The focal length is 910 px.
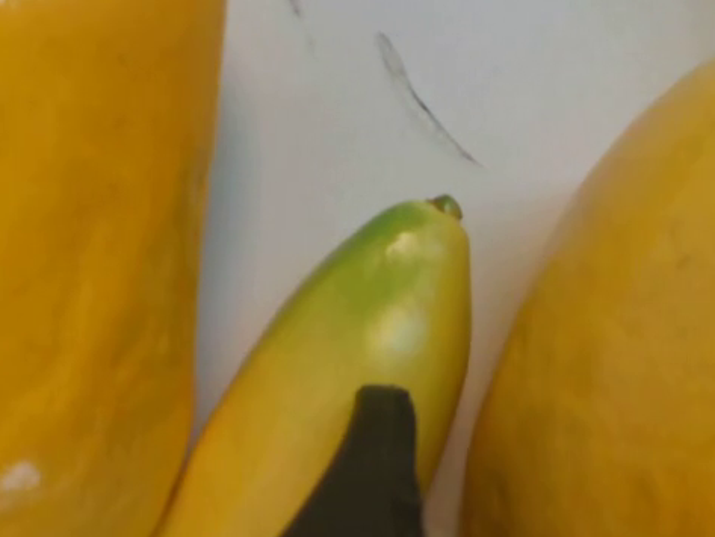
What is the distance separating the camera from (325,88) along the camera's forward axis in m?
0.165

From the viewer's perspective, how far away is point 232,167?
169 mm

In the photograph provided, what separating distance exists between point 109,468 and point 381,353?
0.130 ft

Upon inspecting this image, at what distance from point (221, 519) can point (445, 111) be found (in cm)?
8.1

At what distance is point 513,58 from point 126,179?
0.260 feet

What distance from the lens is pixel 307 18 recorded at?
6.46 inches

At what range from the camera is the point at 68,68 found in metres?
0.103

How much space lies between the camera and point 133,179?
0.113 m

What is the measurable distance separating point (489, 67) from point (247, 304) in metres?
0.062

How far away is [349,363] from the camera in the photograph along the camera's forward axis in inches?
5.10

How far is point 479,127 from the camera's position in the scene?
16.4 cm

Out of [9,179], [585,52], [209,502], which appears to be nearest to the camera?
[9,179]

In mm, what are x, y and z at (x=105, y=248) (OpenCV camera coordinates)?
(-31, -2, 112)

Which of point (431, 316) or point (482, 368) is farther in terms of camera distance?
point (482, 368)

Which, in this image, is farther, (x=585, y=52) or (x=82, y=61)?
(x=585, y=52)

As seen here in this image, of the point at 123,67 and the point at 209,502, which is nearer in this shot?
the point at 123,67

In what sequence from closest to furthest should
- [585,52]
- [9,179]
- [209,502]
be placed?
1. [9,179]
2. [209,502]
3. [585,52]

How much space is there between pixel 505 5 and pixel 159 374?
88 millimetres

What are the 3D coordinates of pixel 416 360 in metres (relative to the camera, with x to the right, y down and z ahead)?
(0.008, 0.013, 0.131)

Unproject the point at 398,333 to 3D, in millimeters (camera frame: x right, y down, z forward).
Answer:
(6, 9, 131)

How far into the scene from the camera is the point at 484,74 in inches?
6.42

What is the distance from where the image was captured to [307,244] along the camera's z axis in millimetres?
170

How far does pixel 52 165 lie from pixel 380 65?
7.6 cm
